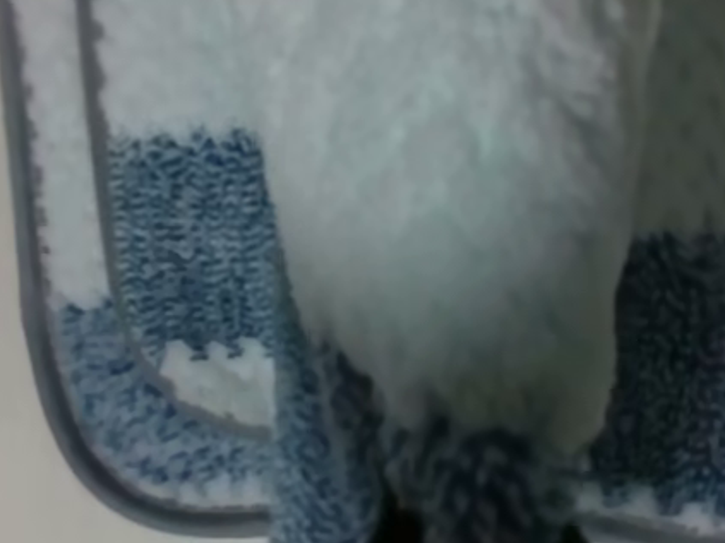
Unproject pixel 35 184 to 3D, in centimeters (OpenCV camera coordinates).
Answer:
(-7.0, -1.9, 22.8)

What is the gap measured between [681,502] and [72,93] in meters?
0.15

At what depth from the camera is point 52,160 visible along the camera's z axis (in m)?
0.23

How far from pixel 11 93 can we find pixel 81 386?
6.4 centimetres

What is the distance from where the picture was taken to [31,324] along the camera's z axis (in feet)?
0.76

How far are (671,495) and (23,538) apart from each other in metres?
0.15

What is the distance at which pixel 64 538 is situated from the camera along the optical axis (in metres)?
0.24

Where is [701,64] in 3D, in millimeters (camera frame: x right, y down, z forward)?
(58, -35, 177)

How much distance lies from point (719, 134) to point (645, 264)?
1.00 inches

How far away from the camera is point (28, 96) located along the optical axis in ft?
0.74

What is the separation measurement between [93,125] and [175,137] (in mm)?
20

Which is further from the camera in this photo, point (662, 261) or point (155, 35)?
point (155, 35)

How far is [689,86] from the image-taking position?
0.581 ft

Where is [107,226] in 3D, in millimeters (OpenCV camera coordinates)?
(-54, -9, 224)

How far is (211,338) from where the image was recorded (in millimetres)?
220

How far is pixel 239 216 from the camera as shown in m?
0.21

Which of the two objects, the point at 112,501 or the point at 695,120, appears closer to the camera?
the point at 695,120

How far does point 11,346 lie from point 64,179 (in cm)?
4.2

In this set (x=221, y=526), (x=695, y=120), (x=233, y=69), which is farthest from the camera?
(x=221, y=526)

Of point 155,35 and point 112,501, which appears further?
point 112,501

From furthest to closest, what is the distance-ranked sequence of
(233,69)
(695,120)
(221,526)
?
(221,526)
(233,69)
(695,120)

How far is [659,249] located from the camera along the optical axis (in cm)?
18.0

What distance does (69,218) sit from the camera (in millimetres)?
227
